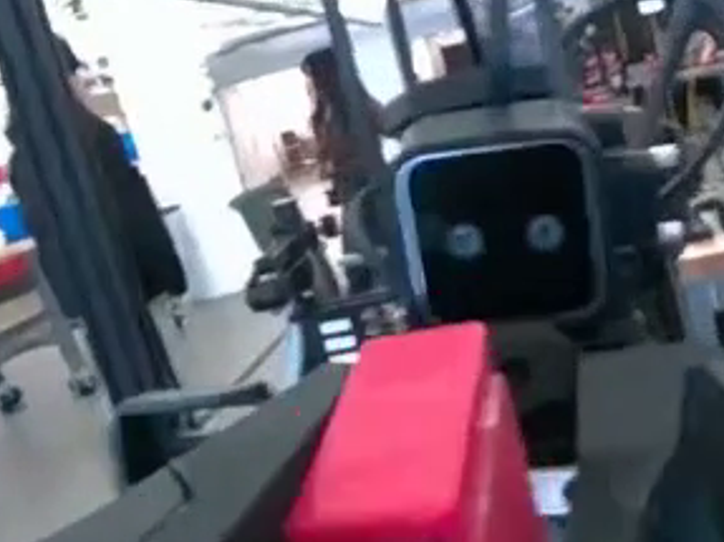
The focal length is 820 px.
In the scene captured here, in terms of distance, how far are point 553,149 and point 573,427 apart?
0.202 ft

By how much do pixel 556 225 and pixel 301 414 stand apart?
0.113 metres

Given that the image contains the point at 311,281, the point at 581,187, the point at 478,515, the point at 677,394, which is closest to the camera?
the point at 478,515

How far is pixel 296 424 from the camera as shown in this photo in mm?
86

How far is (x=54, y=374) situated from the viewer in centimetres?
544.4

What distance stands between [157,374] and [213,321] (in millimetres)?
4548

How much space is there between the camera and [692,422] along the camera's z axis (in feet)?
0.346

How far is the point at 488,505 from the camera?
81mm

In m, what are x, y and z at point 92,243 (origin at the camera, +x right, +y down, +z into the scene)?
(-0.181, -0.019, 0.583)

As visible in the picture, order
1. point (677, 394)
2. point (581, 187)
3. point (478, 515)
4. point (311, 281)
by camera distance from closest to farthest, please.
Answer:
point (478, 515)
point (677, 394)
point (581, 187)
point (311, 281)

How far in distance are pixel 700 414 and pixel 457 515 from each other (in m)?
0.045

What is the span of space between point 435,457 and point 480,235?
0.115 m

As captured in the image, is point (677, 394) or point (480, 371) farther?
point (677, 394)

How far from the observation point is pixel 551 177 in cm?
18.2

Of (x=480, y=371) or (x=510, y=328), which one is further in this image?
(x=510, y=328)

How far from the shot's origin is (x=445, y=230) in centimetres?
19.2

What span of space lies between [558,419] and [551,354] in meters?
0.016

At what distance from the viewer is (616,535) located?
0.113 m

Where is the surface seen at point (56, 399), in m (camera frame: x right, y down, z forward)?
(-1.800, 0.769, 5.144)

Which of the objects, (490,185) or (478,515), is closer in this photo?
(478,515)

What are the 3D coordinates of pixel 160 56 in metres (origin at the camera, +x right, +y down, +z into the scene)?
(-1.231, -1.334, 5.242)

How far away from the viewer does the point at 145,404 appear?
0.193 metres

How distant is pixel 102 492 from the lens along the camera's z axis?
11.726 feet
